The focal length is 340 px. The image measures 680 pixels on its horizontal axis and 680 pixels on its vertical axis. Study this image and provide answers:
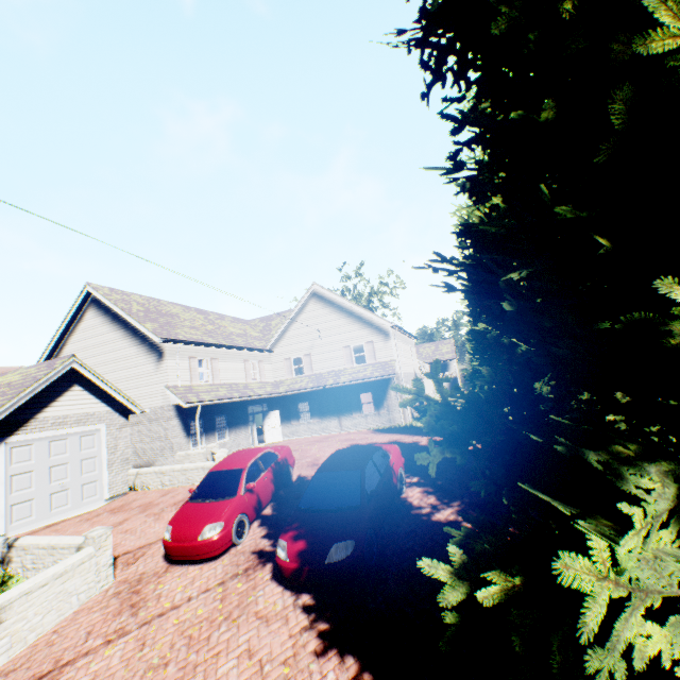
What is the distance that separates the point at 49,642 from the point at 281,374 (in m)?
20.4

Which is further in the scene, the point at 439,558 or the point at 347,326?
the point at 347,326

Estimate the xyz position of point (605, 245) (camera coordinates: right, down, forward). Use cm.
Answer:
(180, -64, 230)

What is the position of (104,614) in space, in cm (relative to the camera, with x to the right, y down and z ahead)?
(-496, 579, 717)

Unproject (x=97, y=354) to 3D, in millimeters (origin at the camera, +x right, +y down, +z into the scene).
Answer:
(-14237, 841, 19938)

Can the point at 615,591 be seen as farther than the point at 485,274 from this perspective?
No

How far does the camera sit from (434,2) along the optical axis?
3691 millimetres

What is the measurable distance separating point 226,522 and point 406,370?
19.9 meters

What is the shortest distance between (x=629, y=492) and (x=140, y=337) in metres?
20.9

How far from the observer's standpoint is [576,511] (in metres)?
2.02

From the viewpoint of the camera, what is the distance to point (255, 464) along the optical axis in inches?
410

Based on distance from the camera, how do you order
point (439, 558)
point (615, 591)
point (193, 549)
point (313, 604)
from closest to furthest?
1. point (615, 591)
2. point (313, 604)
3. point (439, 558)
4. point (193, 549)

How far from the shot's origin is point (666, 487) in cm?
188

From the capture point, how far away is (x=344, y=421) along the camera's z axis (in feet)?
80.7

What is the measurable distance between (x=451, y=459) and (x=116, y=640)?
9.75 meters

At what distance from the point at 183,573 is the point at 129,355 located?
47.1ft

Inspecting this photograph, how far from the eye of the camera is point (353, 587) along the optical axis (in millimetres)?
6449

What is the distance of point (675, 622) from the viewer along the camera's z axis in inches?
63.9

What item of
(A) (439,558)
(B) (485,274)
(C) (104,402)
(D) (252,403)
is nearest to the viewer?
(B) (485,274)

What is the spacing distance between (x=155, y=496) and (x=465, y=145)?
15.3 m

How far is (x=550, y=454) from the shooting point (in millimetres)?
2926

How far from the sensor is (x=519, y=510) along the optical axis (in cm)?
379

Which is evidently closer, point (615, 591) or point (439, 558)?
point (615, 591)
